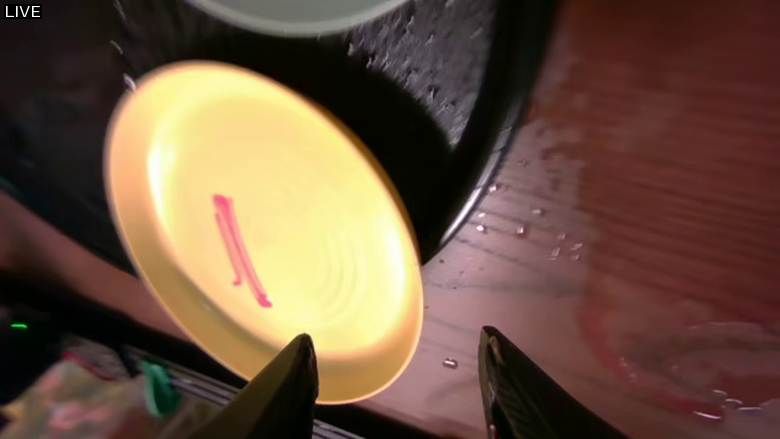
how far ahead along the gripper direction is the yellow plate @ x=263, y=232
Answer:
Roughly 11.9 centimetres.
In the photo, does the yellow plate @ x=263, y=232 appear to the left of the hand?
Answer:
Yep.
